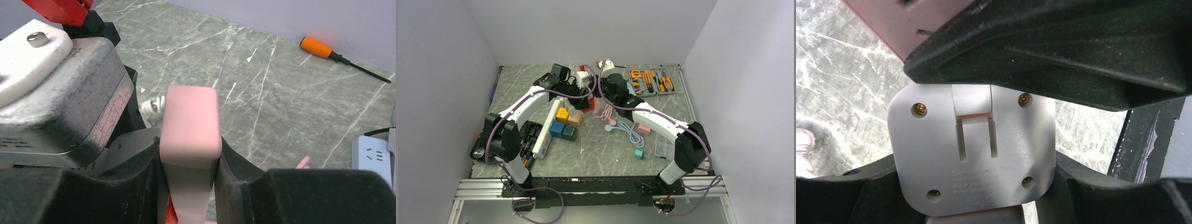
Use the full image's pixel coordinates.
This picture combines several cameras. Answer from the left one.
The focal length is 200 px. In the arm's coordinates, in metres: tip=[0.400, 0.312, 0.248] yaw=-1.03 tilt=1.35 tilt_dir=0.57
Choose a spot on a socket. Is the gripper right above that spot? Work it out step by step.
Socket: at (372, 153)
Going straight down, the gripper lands at: (193, 136)
Offset right in the image ≈ 0.253 m
Offset up in the image ≈ 0.036 m (measured parallel to the ground, though from here the point appears below the landing spot)
Image right, in the arm's axes = (cos(yaw), sin(yaw)) = (cos(-1.03), sin(-1.03)) = (0.515, -0.857)
Image up, in the arm's axes = (-sin(yaw), cos(yaw)) = (0.857, 0.515)
Move = offset right × image right + offset up × image up = 0.253 × (0.515, -0.857) + 0.036 × (0.857, 0.515) = (0.161, -0.198) m
Target = tip + move = (0.400, 0.312) + (0.161, -0.198) = (0.561, 0.114) m
Length of the move = √(0.161² + (-0.198)²) = 0.255 m
Lined up (within 0.02 m)? 0.255 ≥ 0.02, so no
